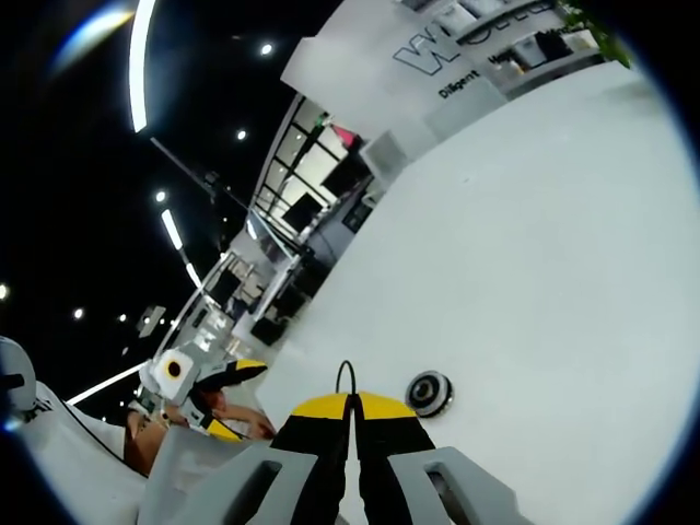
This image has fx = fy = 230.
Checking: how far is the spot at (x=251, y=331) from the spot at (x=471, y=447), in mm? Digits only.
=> 4091
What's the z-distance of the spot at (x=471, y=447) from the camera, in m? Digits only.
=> 0.120
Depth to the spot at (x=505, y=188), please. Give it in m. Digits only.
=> 0.293
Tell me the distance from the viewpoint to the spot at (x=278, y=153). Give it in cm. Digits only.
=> 376.4
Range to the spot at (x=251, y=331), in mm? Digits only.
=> 3679
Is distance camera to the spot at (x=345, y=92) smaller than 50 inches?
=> no
